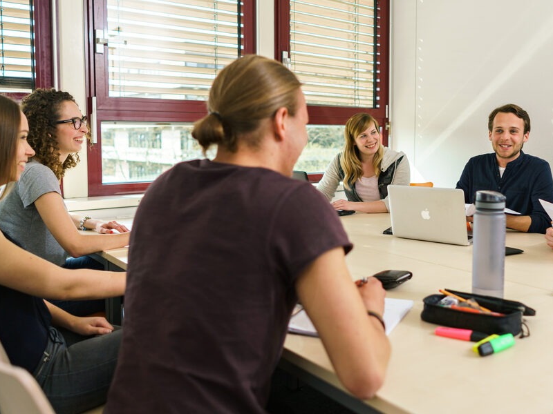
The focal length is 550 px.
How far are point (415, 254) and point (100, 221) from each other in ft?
5.16

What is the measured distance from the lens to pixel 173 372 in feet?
2.99

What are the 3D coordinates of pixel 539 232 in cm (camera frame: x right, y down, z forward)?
(128, 13, 259)

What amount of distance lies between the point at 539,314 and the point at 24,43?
3.26 m

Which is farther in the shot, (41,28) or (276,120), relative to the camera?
(41,28)

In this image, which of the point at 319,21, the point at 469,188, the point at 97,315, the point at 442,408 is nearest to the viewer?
the point at 442,408

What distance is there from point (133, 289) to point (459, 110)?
3.85 metres

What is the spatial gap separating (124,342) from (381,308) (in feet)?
1.63

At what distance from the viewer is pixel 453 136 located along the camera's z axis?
4.41 meters

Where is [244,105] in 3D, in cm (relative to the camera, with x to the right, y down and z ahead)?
(-6, -19, 105)

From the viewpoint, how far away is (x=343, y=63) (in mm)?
4807

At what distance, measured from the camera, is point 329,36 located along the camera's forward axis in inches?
185

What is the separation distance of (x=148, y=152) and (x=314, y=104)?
147 centimetres

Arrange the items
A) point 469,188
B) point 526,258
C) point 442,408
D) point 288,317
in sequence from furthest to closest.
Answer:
1. point 469,188
2. point 526,258
3. point 288,317
4. point 442,408

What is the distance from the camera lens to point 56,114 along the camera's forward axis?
2410 mm

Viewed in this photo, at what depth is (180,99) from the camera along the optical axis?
13.2 feet

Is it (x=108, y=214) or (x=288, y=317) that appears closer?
(x=288, y=317)

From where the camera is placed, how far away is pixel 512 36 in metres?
3.85

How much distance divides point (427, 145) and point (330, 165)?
1.22m

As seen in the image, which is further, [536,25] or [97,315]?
[536,25]

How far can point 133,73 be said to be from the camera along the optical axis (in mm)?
3799

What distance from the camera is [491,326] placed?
1151 mm

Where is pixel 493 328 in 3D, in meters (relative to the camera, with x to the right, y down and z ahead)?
(0.47, 0.26, 1.15)
